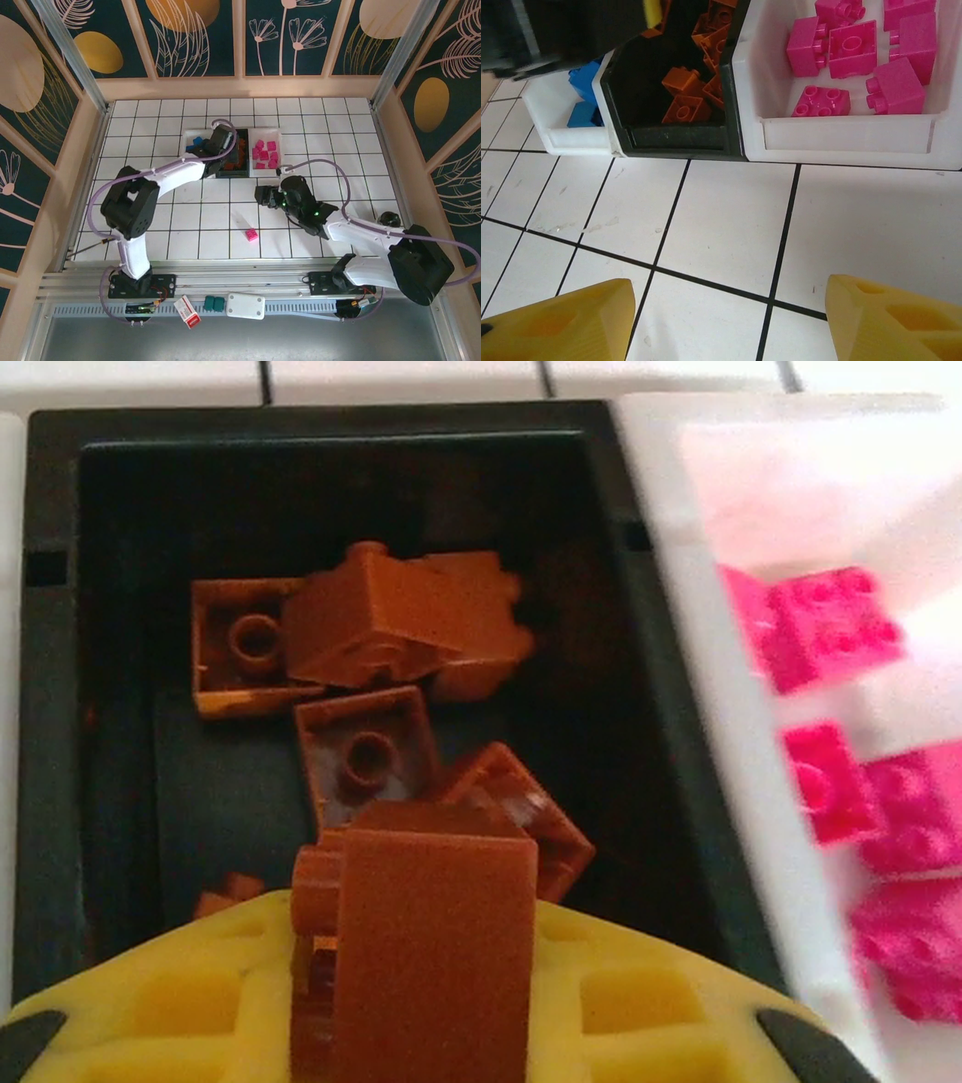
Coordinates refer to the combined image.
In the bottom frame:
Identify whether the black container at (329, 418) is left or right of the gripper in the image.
left
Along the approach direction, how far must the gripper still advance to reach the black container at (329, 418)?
8.3 centimeters
